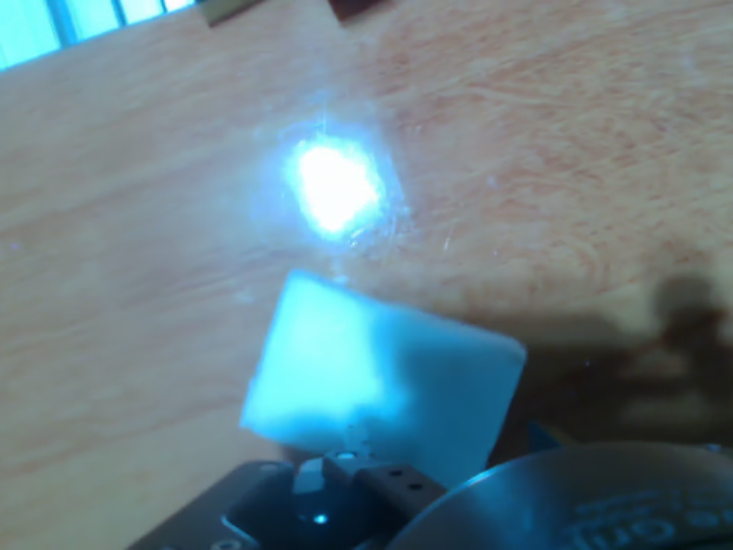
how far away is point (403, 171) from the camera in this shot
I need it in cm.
Around 28.8 cm.
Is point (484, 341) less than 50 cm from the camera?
Yes.
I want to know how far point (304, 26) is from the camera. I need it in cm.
Around 28.6 cm.
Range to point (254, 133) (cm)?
Around 28.7 cm.
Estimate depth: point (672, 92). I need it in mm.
Around 289 mm.
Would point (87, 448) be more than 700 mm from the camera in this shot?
No.
